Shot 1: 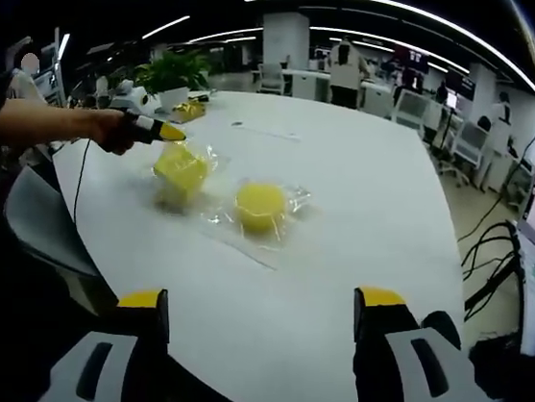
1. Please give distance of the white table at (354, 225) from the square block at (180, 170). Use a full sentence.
The vector from the white table at (354, 225) to the square block at (180, 170) has a length of 12.3 inches.
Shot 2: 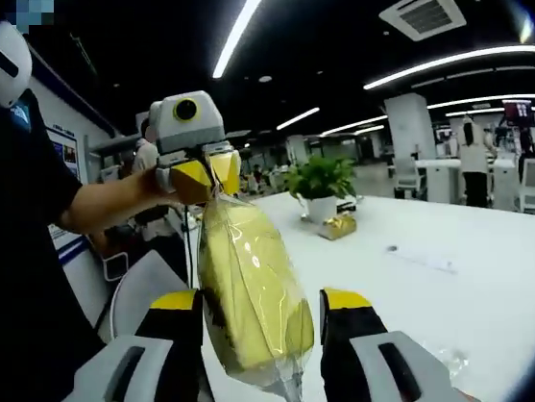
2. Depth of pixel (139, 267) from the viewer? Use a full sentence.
The camera's distance to pixel (139, 267) comes out to 16.2 inches.
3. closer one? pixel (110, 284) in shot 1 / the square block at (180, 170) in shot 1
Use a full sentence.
Comparing pixel (110, 284) in shot 1 with the square block at (180, 170) in shot 1, the nearer to the camera is pixel (110, 284) in shot 1.
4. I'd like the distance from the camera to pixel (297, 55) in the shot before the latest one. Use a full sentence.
The depth of pixel (297, 55) in the shot before the latest one is 167.6 inches.
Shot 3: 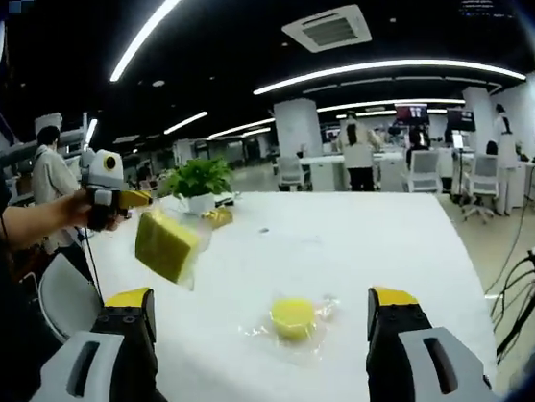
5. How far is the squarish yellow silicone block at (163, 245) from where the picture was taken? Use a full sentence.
The squarish yellow silicone block at (163, 245) appears at a camera distance of 8.7 inches.
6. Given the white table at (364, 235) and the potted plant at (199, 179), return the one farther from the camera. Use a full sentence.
Of the white table at (364, 235) and the potted plant at (199, 179), the one farther from the camera is the potted plant.
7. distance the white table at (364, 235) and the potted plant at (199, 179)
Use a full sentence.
A string stretched from the white table at (364, 235) to the potted plant at (199, 179) would measure 30.5 inches.
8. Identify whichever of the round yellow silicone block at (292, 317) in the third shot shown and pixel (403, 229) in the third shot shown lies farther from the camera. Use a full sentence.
Between the round yellow silicone block at (292, 317) in the third shot shown and pixel (403, 229) in the third shot shown, the more distant from the lens is pixel (403, 229) in the third shot shown.
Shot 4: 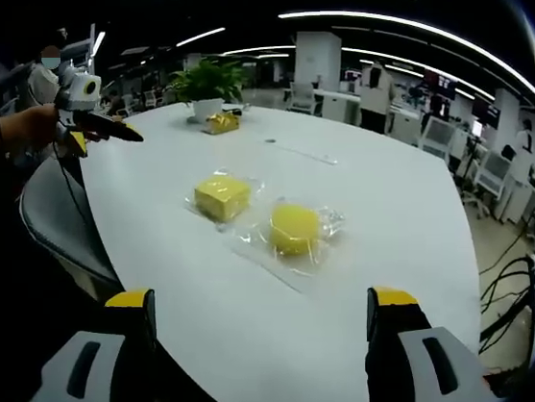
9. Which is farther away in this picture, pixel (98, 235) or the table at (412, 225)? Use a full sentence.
In terms of distance to the camera, between pixel (98, 235) and the table at (412, 225) the larger belongs to the table at (412, 225).
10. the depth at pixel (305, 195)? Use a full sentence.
The photo places pixel (305, 195) at a depth of 16.8 inches.
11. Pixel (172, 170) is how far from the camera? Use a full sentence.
Pixel (172, 170) appears at a camera distance of 20.4 inches.
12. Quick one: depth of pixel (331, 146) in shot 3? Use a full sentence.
Along the camera's viewing axis, pixel (331, 146) in shot 3 is 213.2 inches out.
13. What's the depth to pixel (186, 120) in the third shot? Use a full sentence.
Pixel (186, 120) in the third shot appears at a camera distance of 190.2 inches.
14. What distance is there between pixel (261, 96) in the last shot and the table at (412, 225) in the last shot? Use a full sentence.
The estimated distance from the table at (412, 225) in the last shot to pixel (261, 96) in the last shot is 220.2 inches.
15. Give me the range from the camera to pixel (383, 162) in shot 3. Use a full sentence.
From the lens, pixel (383, 162) in shot 3 is about 103.6 inches away.
